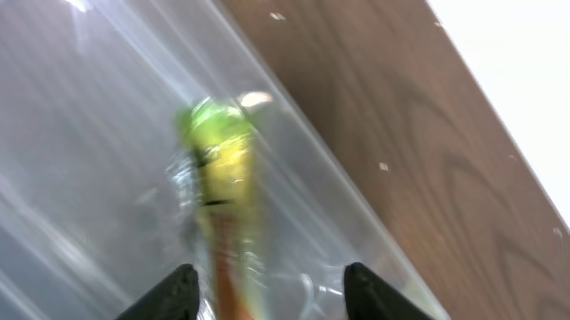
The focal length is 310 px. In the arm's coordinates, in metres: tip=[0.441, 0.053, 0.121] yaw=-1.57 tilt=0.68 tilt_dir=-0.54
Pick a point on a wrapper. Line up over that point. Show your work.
Wrapper: pixel (216, 180)
Where the gripper would land: (196, 239)
Offset right in the picture ≈ 0.013 m
Offset up in the picture ≈ 0.040 m
Picture right, in the arm's axes = (cos(yaw), sin(yaw)) = (cos(-1.57), sin(-1.57)) = (0.001, -1.000)
Picture up, in the arm's axes = (-sin(yaw), cos(yaw)) = (1.000, 0.001)
Move = offset right · picture right + offset up · picture up = 0.013 · (0.001, -1.000) + 0.040 · (1.000, 0.001) = (0.040, -0.013) m
New position = tip + move = (0.441, 0.053) + (0.040, -0.013) = (0.481, 0.040) m
Distance to move = √(0.040² + (-0.013)²) = 0.042 m
Lined up before moving (within 0.02 m)? 0.042 ≥ 0.02, so no
